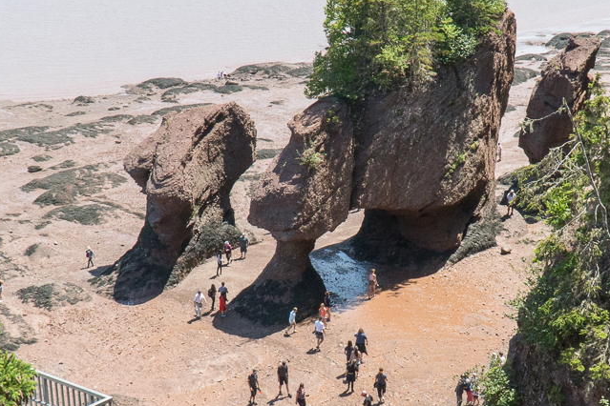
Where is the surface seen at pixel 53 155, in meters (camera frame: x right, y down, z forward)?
(-13.42, -2.50, 48.04)

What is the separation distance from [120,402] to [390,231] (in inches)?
489

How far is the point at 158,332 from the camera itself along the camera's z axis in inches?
1095

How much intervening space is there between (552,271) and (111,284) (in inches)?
798

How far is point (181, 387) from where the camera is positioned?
81.4ft

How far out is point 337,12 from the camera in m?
29.8

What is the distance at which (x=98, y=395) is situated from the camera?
49.0ft

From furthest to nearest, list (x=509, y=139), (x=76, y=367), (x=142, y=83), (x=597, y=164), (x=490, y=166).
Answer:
(x=142, y=83), (x=509, y=139), (x=490, y=166), (x=76, y=367), (x=597, y=164)

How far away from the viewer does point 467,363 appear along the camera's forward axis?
2476 cm

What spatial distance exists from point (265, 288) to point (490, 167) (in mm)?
9518

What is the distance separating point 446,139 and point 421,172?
4.77 ft

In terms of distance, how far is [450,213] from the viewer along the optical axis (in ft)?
103

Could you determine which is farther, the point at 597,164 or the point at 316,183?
the point at 316,183

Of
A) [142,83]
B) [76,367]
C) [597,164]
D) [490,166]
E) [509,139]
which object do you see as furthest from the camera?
[142,83]

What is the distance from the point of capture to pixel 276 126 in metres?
55.4

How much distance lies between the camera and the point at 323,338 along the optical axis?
26488mm

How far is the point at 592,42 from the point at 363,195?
40.2 ft

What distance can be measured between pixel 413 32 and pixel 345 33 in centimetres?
234

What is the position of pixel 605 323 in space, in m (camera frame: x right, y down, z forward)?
(4.39, 1.76, 12.34)

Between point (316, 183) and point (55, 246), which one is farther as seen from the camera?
point (55, 246)

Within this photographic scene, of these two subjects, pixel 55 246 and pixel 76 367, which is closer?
pixel 76 367

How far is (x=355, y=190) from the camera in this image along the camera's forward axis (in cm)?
2929

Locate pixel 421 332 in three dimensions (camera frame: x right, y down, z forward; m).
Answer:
(3.64, 4.04, 26.79)
